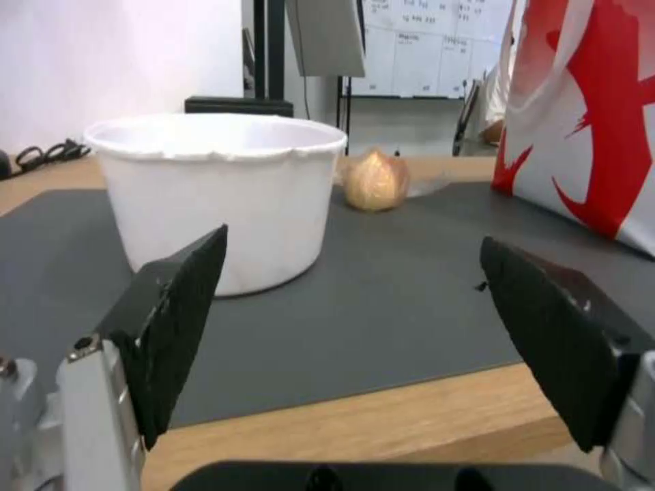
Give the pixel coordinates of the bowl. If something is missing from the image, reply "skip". (x=217, y=198)
